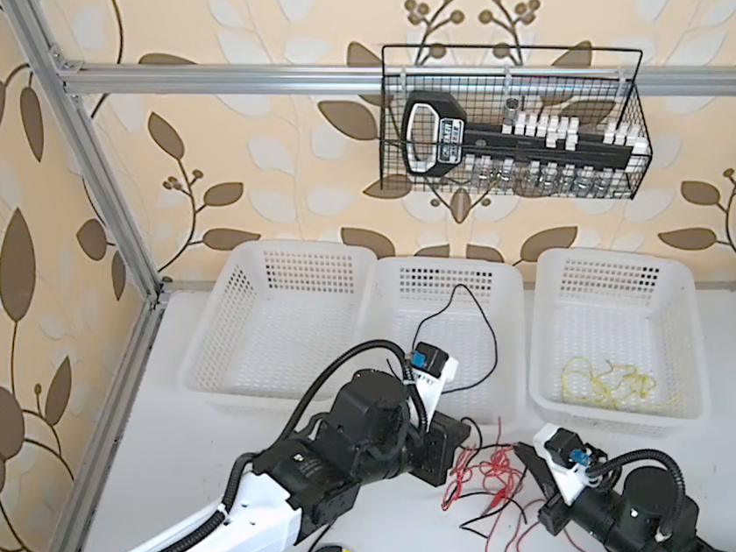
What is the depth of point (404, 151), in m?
0.873
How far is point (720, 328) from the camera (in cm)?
117.3
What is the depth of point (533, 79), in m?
0.911
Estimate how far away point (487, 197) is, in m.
1.111
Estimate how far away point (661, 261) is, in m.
1.135
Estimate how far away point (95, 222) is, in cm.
108.7
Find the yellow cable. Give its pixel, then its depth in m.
(619, 386), 1.058 m
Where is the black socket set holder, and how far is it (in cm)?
(438, 135), 85.3 cm
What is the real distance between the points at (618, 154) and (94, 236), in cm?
84.6
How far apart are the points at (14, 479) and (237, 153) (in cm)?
58.1
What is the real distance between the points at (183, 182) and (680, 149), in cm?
81.6
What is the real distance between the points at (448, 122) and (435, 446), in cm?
42.4
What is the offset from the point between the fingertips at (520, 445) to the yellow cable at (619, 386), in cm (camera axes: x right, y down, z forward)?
20.3, -5.9, 25.5
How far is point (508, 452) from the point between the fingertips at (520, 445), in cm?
2.2
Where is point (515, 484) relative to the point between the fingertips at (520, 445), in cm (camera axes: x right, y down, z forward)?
0.4, 6.4, 7.0
